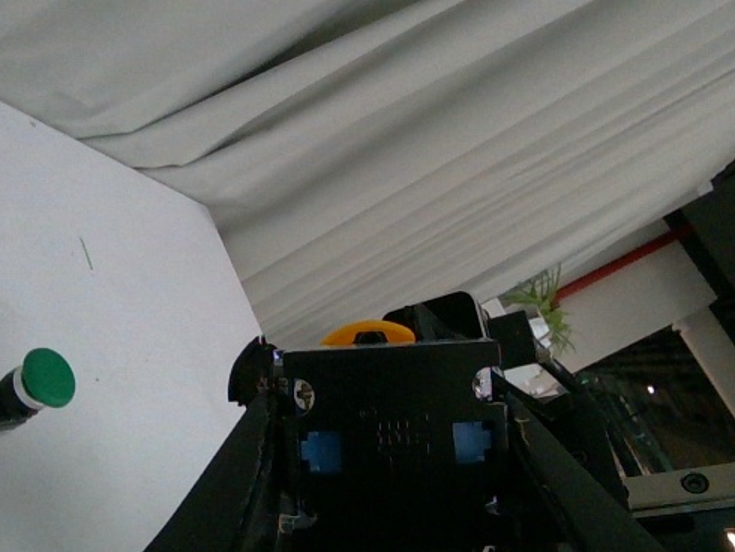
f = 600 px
Q: Tell me whether the pleated pale curtain at (372, 78) is closer to the camera than the spot at (9, 266).
A: no
Q: How far is the spot at (6, 504) from me, looking through this camera?
A: 352 mm
Q: Judging from the image, how far is the spot at (696, 504) from the pleated pale curtain at (372, 78)?
A: 672 mm
Q: What distance is there between the spot at (6, 504) and the spot at (231, 63)?
A: 466 mm
Q: distance from the spot at (206, 171) to the spot at (9, 266)?
A: 377 mm
Q: Determine the distance from the spot at (26, 278) to the spot at (470, 449).
A: 483 mm
Q: depth from camera for the spot at (470, 449)
A: 85 mm
Q: Judging by depth only, is the spot at (206, 171) nearer to the viewer than the spot at (696, 504)?
A: no
